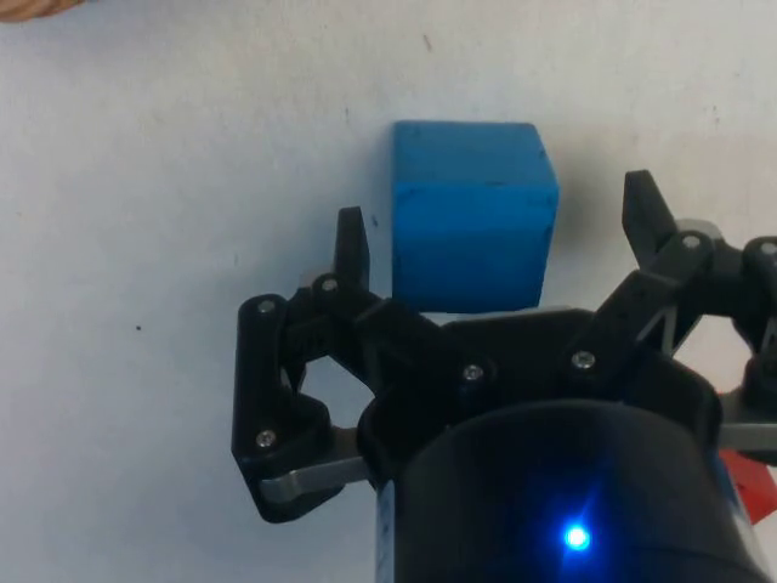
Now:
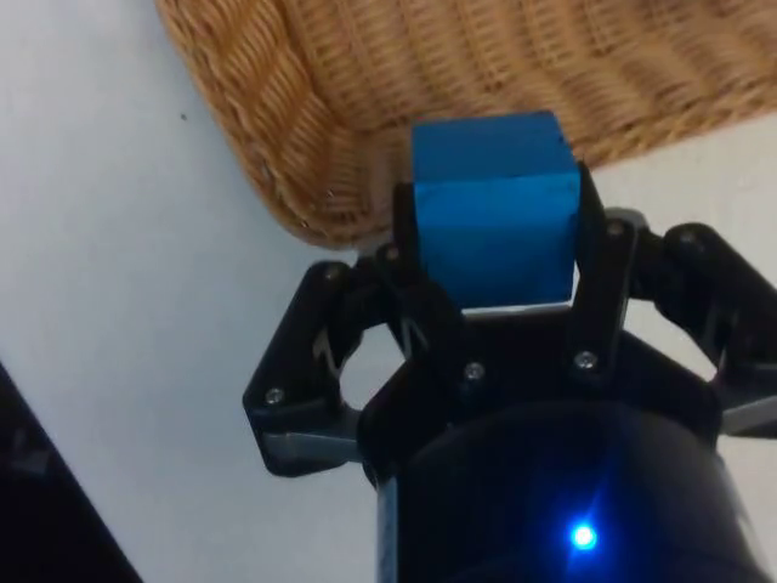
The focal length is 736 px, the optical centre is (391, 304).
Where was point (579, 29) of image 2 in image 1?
out of view
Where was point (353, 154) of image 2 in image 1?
out of view
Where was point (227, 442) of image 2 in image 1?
[48, 408]
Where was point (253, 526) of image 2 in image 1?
[120, 521]
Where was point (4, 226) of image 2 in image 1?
out of view
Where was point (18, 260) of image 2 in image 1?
out of view
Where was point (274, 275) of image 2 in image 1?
[34, 134]
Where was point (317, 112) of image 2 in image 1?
out of view
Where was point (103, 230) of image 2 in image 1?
out of view
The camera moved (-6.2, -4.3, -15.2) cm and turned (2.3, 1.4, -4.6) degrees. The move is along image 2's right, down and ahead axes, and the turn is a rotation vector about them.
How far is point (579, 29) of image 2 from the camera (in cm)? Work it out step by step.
Match in image 1: out of view, so can't triangulate
Estimated depth ≈ 32.2 cm
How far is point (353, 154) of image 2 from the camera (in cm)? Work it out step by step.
Match in image 1: out of view, so can't triangulate
Estimated depth ≈ 34.5 cm
